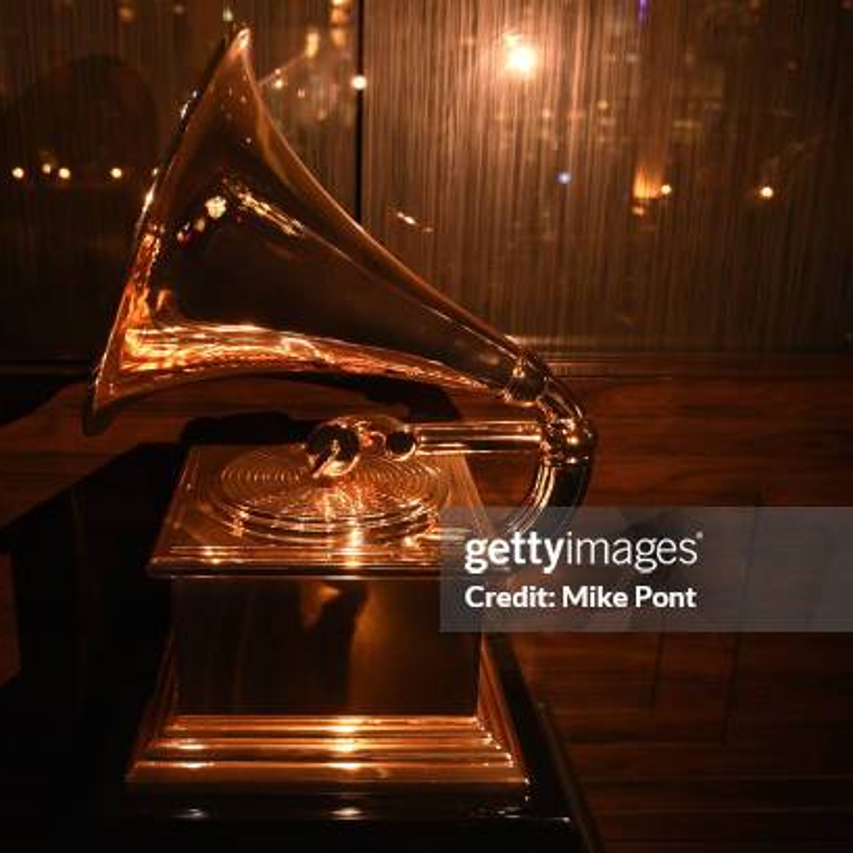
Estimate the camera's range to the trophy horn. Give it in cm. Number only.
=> 106.8
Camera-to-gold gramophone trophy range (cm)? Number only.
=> 108.5
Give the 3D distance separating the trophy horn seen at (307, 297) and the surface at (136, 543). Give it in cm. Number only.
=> 55.5
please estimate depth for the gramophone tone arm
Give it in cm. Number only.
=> 114.6
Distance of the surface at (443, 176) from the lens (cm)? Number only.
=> 133.8
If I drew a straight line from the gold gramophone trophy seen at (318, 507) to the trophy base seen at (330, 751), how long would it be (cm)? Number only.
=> 24.9
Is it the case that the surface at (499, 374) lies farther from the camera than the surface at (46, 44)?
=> no
